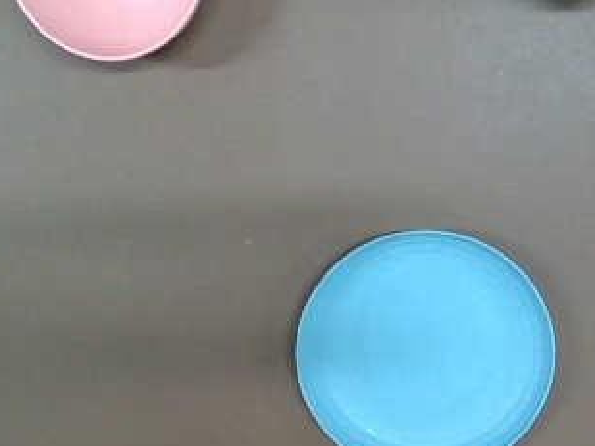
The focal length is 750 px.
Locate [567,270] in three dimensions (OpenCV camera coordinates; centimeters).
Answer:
(21.2, 3.7, 56.3)

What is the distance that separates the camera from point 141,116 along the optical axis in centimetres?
60.7

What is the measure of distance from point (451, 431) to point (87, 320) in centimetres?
31.1

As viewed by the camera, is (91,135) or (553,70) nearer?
(553,70)

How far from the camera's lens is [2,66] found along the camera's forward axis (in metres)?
0.622

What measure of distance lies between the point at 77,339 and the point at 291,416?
0.186 meters

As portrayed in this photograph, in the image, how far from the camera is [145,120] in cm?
60.7

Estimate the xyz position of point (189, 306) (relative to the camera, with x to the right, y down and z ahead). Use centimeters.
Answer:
(-8.5, 6.9, 62.0)

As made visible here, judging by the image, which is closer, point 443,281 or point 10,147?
point 443,281

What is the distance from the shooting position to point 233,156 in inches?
23.55

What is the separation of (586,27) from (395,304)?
25.6cm

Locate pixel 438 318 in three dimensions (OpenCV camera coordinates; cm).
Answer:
(11.2, 7.6, 58.1)

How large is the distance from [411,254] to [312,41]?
0.178 m

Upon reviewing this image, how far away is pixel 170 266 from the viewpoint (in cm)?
61.9

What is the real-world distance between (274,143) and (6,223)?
22.7cm

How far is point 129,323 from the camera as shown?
631 millimetres

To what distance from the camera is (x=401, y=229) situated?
0.582 m

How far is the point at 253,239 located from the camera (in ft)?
1.981

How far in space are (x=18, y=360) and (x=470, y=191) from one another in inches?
15.68

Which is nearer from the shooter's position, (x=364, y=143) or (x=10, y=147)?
(x=364, y=143)

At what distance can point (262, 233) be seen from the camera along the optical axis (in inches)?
23.70
